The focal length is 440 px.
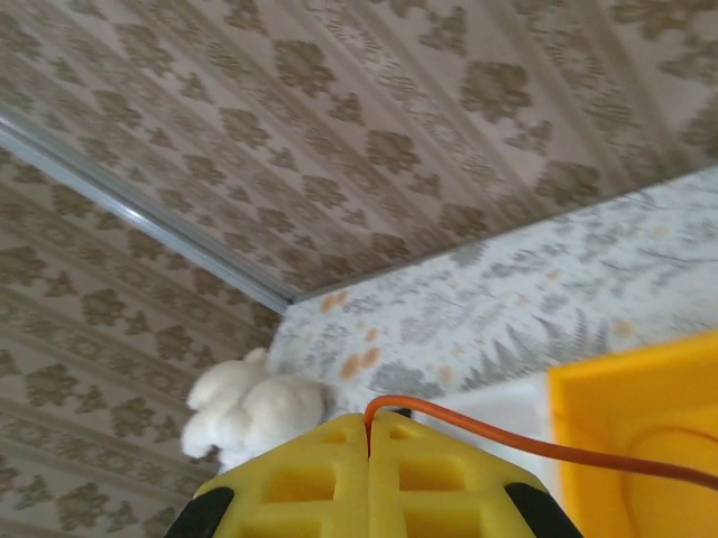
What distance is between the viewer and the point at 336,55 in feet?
1.402

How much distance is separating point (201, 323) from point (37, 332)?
0.259 m

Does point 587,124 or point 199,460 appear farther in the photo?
point 199,460

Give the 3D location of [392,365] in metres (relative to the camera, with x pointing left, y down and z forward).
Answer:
(-0.038, 0.123, 0.554)

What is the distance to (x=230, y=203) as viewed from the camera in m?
0.723

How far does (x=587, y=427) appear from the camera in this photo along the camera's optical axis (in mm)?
284

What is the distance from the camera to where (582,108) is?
390 millimetres

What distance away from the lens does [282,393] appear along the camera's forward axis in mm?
550

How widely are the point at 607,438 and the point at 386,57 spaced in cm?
36.7

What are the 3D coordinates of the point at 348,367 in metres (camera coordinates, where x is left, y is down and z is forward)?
(0.020, 0.140, 0.623)

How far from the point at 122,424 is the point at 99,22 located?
600mm

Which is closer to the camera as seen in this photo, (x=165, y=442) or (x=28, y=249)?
(x=28, y=249)

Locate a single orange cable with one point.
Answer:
(539, 446)

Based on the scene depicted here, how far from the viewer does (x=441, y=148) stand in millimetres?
483

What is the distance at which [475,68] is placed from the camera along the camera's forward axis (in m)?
0.393

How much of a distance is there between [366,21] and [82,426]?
722 mm

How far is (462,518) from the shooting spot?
0.059 metres

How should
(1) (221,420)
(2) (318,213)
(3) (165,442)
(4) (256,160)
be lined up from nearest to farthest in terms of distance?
(1) (221,420), (4) (256,160), (2) (318,213), (3) (165,442)
